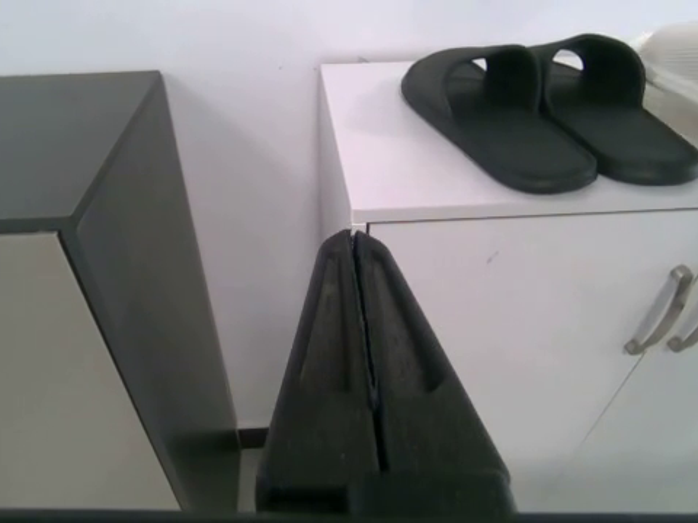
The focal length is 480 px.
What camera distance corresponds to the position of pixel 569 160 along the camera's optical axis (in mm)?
316

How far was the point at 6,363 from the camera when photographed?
1.091ft

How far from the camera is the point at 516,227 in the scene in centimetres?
30.3

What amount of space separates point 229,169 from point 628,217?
0.39 m

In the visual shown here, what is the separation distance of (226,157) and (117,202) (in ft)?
0.66

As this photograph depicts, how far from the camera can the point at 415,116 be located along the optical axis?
38.2 cm

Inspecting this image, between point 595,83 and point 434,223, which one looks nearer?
point 434,223

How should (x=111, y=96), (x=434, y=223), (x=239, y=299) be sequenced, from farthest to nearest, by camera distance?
(x=239, y=299)
(x=111, y=96)
(x=434, y=223)

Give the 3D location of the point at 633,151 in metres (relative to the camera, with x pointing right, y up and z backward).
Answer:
(0.190, 0.073, -0.331)

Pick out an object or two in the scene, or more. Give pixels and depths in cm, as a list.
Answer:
- black slippers (548, 100): 36.7 cm

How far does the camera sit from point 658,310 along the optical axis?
1.212ft

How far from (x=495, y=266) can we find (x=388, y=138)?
4.74 inches

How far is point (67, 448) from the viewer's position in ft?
1.35

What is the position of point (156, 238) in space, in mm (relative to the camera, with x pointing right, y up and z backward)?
(-178, 21, -426)

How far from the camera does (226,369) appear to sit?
2.546ft

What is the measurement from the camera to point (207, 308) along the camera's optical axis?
638mm

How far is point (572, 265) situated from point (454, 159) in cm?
10.7

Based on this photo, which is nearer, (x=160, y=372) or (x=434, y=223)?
(x=434, y=223)
